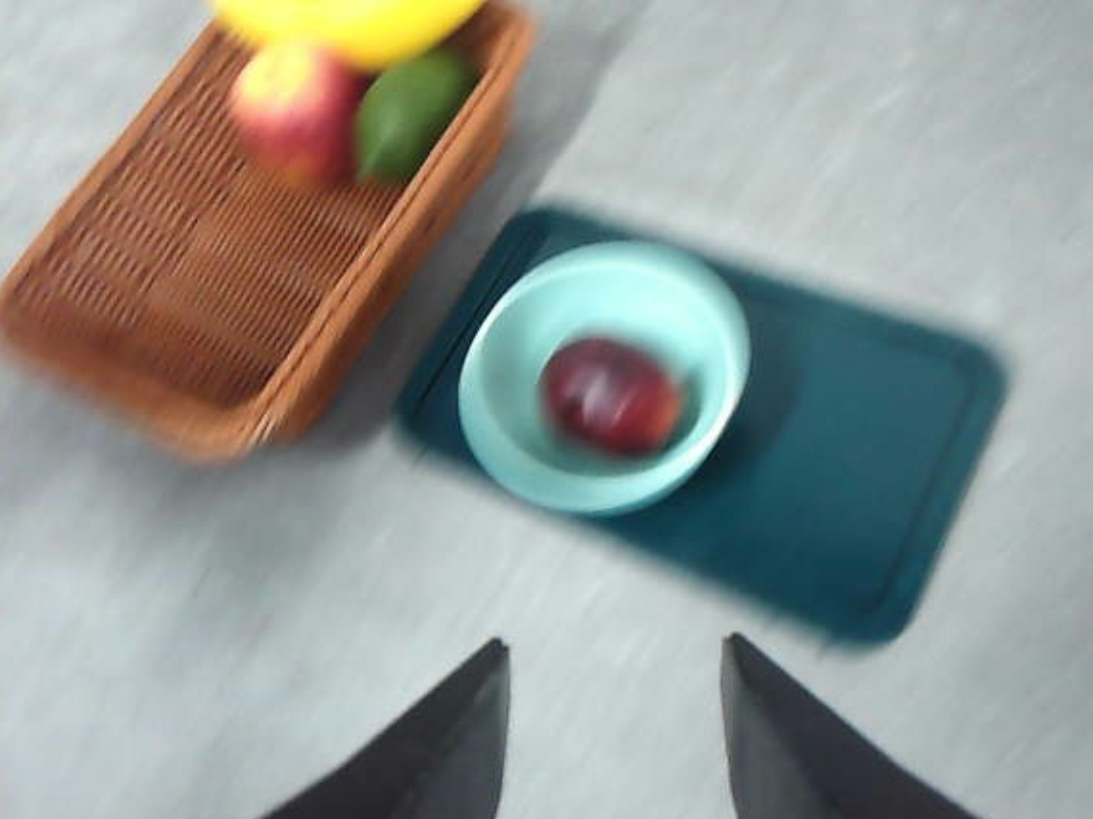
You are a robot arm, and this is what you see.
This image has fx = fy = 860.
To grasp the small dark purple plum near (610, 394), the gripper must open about 6 cm.
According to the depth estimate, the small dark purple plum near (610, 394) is 37 cm from the camera.
